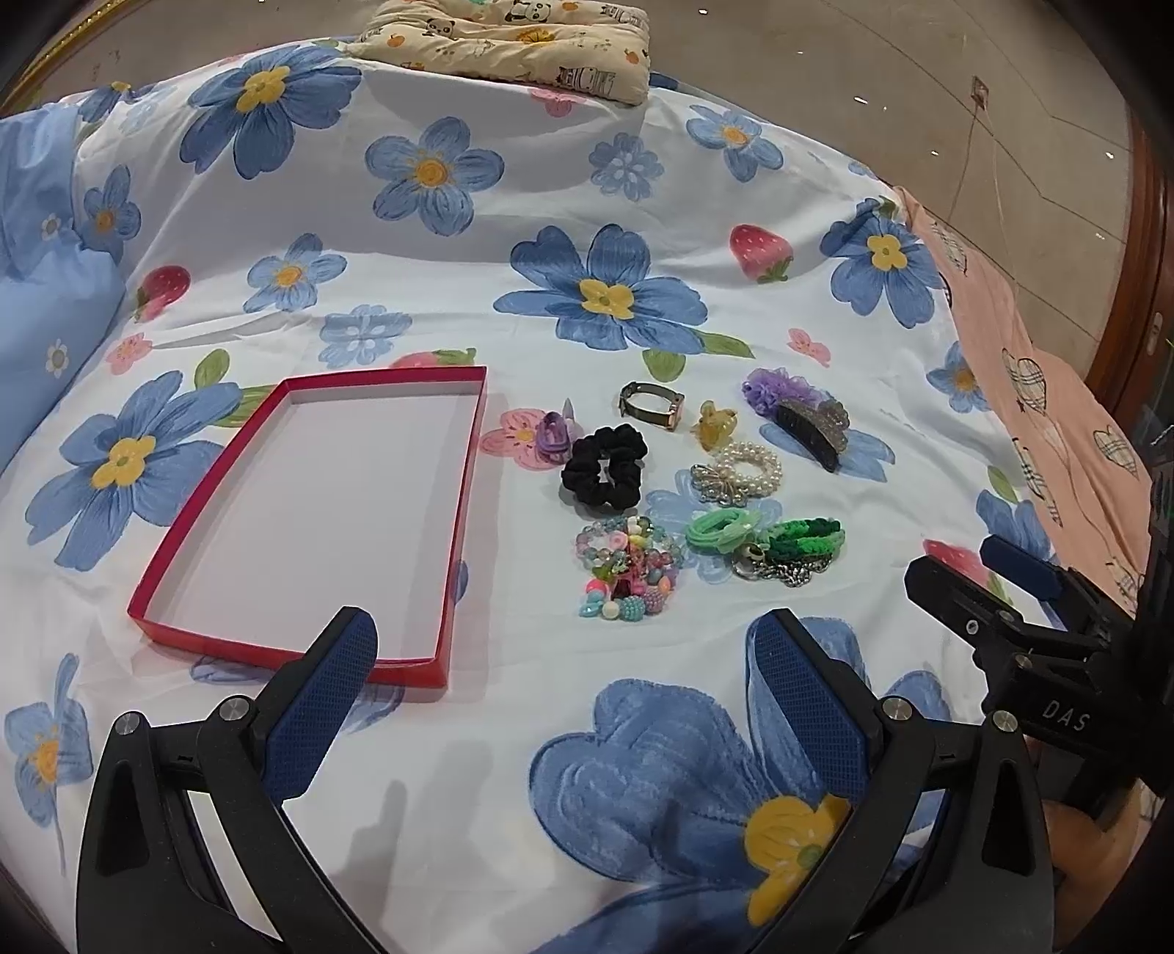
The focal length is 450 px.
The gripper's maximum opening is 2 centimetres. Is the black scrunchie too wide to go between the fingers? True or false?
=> True.
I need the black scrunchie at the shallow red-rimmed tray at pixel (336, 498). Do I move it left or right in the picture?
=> Left.
